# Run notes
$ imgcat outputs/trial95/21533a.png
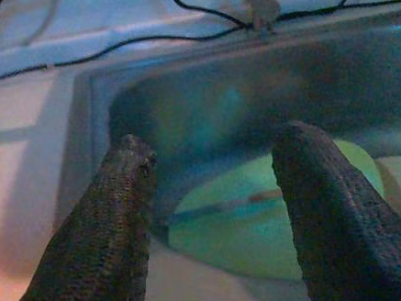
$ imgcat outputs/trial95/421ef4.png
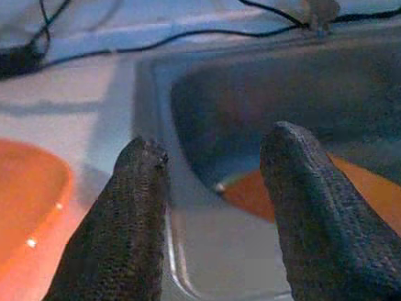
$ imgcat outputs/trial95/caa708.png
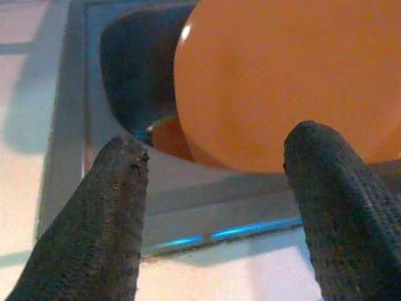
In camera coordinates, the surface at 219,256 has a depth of one hundred sixty-six millimetres.
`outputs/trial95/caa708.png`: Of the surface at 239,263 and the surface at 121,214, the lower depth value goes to the surface at 121,214.
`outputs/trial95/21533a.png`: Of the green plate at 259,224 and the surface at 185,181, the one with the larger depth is the surface at 185,181.
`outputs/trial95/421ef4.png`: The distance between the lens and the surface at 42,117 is three hundred forty-five millimetres.
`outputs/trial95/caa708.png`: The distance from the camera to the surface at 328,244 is seventy-eight millimetres.
